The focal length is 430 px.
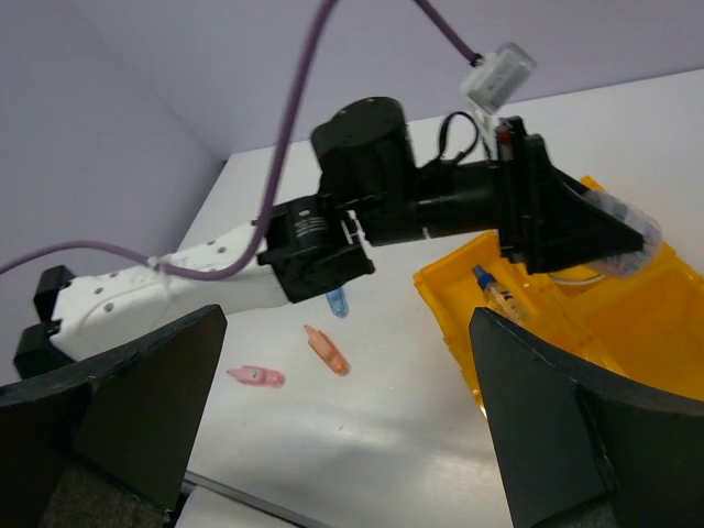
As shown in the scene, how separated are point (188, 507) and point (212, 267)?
1.390ft

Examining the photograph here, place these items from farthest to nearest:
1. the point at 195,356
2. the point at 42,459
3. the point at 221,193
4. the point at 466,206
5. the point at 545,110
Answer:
1. the point at 221,193
2. the point at 545,110
3. the point at 466,206
4. the point at 195,356
5. the point at 42,459

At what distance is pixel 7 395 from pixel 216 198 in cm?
100.0

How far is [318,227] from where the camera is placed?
0.335m

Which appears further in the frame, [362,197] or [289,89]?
[289,89]

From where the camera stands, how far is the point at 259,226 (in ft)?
1.109

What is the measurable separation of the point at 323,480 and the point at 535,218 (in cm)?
41.7

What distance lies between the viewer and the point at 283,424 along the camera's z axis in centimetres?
60.2

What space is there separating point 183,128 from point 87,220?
33.4 centimetres

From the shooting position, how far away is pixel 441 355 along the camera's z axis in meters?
0.551

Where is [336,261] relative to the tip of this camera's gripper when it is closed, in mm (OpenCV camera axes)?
(-14, -19, 188)

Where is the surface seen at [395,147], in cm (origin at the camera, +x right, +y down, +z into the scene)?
(2.2, -7.5, 28.8)

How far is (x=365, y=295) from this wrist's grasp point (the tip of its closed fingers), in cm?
51.1

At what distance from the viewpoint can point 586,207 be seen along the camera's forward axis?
0.298 m

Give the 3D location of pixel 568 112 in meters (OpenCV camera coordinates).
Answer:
(0.326, -0.234, 0.676)

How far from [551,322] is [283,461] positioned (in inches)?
15.15

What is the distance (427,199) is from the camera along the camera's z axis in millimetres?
325

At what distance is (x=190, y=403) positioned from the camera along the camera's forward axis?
12.3 cm

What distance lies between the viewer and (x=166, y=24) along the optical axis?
2.693ft

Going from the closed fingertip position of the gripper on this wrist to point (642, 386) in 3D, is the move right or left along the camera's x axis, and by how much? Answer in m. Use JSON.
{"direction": "right", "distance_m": 0.058}

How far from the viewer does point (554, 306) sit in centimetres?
43.9

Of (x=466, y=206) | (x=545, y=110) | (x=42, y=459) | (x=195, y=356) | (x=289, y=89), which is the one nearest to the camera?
(x=42, y=459)

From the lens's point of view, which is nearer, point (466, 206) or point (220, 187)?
point (466, 206)

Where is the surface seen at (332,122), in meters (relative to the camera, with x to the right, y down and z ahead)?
(-0.020, -0.096, 0.300)

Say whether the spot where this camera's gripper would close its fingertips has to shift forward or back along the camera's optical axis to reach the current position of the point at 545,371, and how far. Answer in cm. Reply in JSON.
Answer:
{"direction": "back", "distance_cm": 6.0}

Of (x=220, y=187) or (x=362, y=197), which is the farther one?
(x=220, y=187)

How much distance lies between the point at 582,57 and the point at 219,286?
0.644 meters
